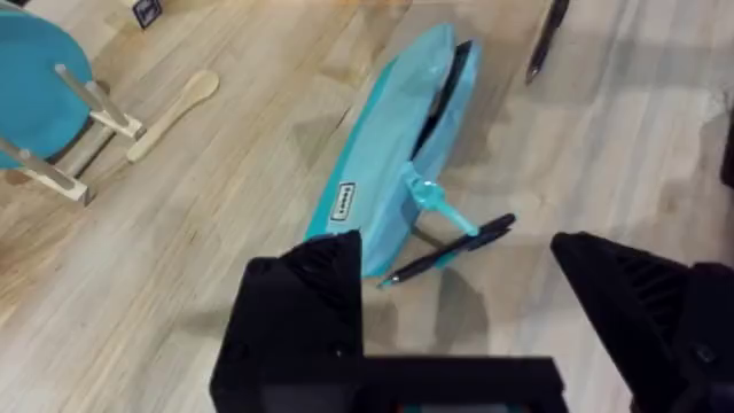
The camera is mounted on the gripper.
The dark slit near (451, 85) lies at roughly 12.8 inches from the camera.
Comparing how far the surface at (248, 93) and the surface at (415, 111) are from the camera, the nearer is the surface at (415, 111).
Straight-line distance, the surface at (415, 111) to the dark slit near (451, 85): 1.6 inches.
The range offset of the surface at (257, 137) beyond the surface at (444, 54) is 2.3 inches.
